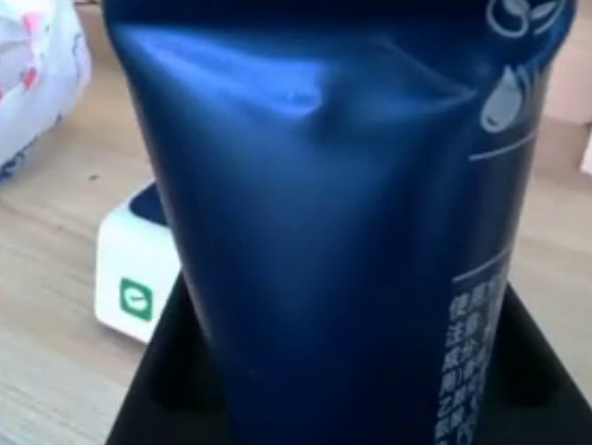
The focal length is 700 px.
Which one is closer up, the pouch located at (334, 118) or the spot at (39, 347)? The pouch located at (334, 118)
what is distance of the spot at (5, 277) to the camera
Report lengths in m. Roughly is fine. 0.35 m
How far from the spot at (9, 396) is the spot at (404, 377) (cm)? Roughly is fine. 26 cm
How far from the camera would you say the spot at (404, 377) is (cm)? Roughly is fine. 6 cm
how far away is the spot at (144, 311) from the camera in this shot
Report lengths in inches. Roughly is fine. 12 in
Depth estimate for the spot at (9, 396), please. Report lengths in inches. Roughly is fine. 11 in
